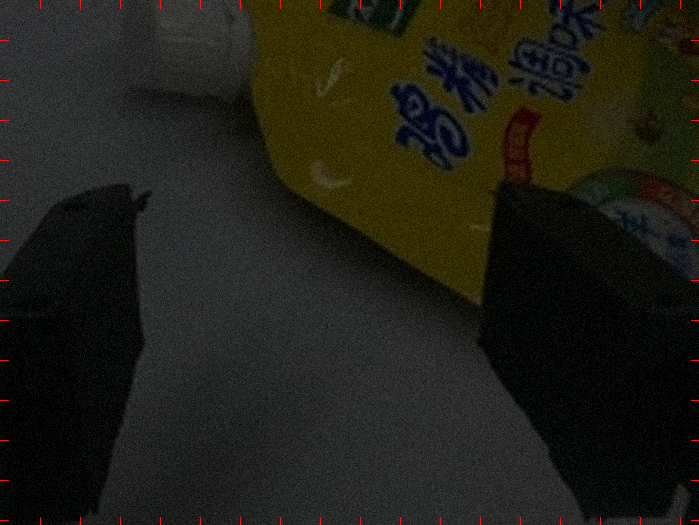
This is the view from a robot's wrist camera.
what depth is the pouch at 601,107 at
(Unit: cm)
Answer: Approx. 19.1 centimetres
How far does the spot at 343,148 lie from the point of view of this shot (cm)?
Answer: Approx. 15.5 centimetres
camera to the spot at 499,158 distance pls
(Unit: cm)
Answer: Approx. 17.5 centimetres
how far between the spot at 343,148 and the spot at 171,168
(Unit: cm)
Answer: Approx. 3.6 centimetres
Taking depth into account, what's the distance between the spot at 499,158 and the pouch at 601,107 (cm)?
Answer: Approx. 3.5 centimetres
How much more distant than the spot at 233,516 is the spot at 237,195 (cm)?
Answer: Approx. 3.3 centimetres
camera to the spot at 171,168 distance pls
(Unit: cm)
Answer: Approx. 15.2 centimetres
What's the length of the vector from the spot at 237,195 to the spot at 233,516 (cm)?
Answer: Approx. 6.6 centimetres
